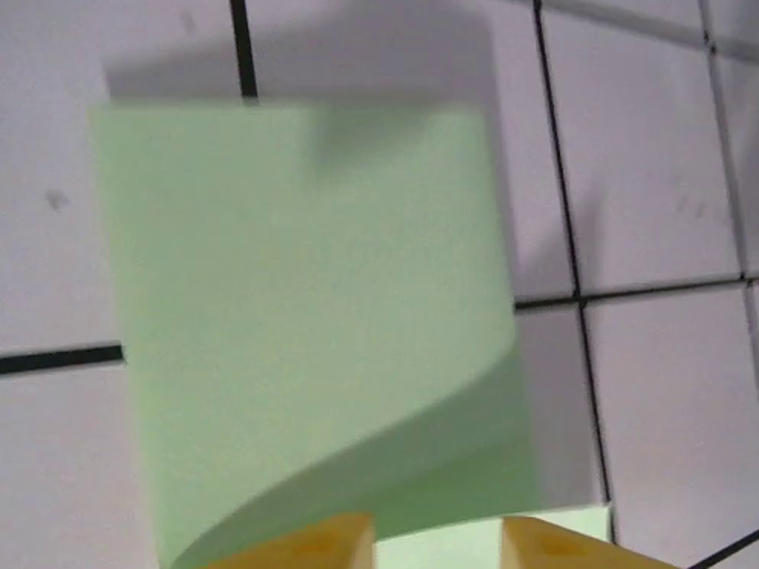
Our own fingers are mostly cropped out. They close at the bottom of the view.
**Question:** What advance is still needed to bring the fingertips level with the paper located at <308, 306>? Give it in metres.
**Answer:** 0.062 metres

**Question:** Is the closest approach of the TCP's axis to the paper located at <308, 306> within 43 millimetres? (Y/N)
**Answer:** Y

